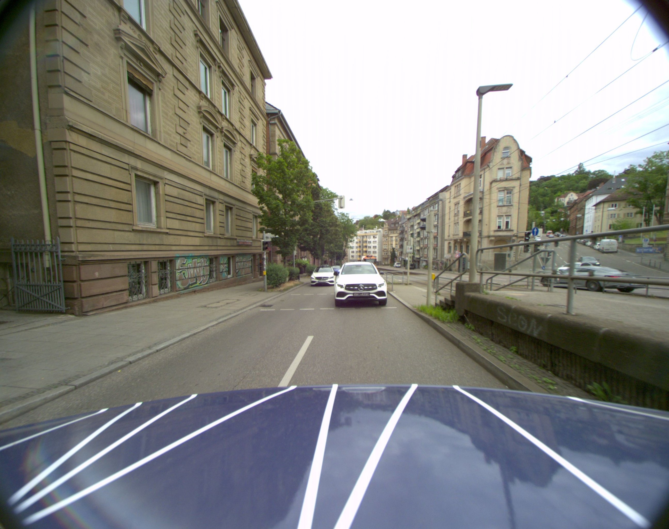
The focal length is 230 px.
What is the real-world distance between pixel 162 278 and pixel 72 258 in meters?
3.13

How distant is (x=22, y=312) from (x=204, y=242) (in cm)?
622

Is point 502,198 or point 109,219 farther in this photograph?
point 502,198

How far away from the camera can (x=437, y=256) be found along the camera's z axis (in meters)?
57.0

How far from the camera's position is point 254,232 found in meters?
18.6

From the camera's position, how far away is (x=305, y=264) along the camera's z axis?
111 feet

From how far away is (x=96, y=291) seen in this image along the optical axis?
268 inches

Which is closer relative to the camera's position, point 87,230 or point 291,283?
point 87,230

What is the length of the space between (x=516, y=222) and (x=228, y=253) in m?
38.8

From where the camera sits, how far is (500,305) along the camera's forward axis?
13.5 ft

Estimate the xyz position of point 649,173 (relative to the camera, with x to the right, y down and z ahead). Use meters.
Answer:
(79.06, -23.53, 59.15)

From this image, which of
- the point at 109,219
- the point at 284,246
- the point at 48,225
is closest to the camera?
the point at 48,225

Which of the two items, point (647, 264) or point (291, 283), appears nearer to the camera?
point (291, 283)

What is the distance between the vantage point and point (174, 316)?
24.4 feet

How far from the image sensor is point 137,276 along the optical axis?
8.52 m

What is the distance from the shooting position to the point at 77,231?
6.36 m

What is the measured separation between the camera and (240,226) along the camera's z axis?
15460mm

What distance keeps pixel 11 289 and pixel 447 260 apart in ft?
186

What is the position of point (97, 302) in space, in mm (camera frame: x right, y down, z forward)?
(-6978, 1019, 6868)

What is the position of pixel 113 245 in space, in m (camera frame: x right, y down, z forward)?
(-6.92, -0.67, 7.33)

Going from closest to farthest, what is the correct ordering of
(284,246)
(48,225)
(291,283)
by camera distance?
(48,225), (284,246), (291,283)

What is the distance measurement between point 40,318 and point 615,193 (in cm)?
10326

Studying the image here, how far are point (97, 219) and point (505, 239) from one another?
43.7 m
